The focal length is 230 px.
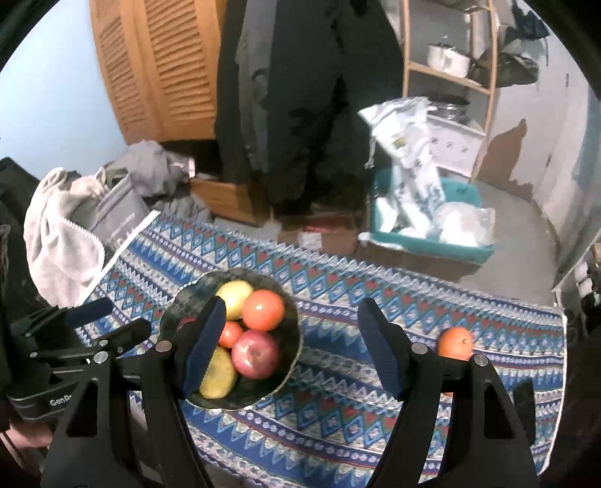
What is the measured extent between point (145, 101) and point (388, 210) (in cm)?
99.9

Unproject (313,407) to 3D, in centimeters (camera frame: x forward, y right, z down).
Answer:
(25.7, 3.2, 22.4)

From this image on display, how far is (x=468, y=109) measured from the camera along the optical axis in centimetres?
51.8

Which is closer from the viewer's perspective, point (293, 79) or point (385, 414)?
point (385, 414)

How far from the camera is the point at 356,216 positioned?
2.621 ft

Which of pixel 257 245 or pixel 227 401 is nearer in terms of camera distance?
pixel 227 401

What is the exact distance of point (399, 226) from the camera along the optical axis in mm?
559

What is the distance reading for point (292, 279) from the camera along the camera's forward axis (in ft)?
1.37

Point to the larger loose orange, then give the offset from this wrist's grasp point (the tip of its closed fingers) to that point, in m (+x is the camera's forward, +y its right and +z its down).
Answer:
(455, 344), offset (0.132, 0.250, 0.117)

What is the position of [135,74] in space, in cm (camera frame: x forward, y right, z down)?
(58.3, -62.5, -67.9)

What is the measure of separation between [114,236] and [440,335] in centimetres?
80.8

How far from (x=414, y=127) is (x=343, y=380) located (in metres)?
0.58

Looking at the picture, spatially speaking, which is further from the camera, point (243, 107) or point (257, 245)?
point (243, 107)

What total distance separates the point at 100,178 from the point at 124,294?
0.43 m

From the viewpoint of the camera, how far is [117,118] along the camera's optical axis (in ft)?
2.64

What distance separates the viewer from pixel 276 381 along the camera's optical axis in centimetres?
26.5

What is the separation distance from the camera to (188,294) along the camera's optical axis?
15.23 inches

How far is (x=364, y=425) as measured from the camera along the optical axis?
9.31 inches
